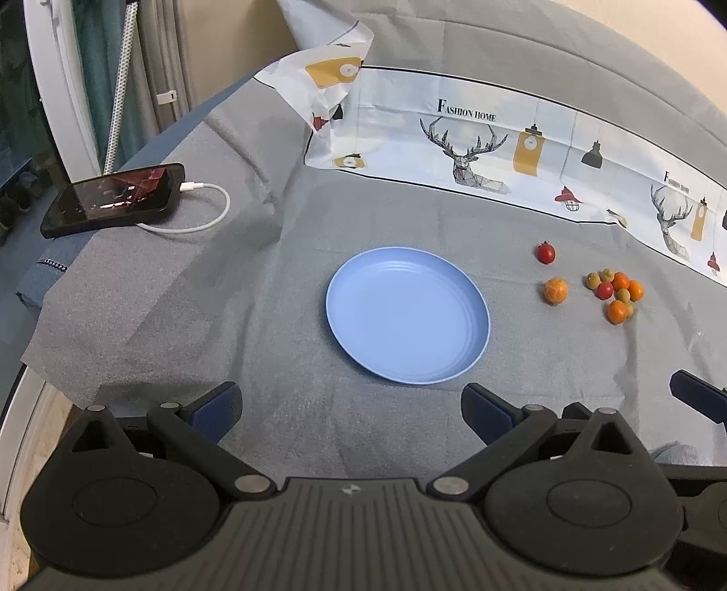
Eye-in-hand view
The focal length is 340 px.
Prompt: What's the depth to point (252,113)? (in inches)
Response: It's 14.8 in away.

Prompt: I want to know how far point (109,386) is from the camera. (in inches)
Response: The camera is 7.4 in from point (109,386).

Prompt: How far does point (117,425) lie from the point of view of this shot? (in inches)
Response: I'd estimate 2.8 in.

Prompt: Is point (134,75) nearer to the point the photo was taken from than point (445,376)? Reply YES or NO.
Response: NO

